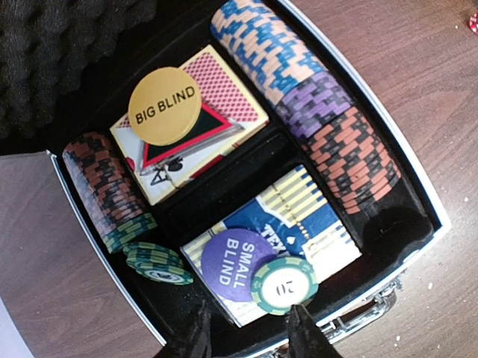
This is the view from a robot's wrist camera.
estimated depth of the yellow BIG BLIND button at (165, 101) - 0.13 m
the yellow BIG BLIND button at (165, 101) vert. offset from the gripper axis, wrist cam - 0.08 m up
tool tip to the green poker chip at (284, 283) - 0.05 m
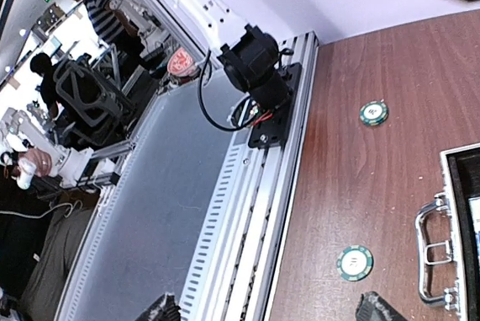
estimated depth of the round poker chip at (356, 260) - 0.28 m
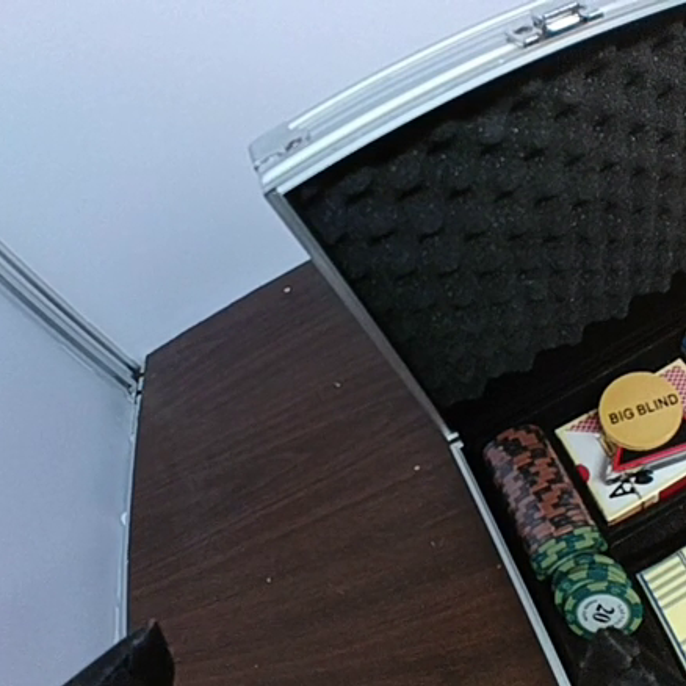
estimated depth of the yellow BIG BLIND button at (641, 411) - 0.26 m
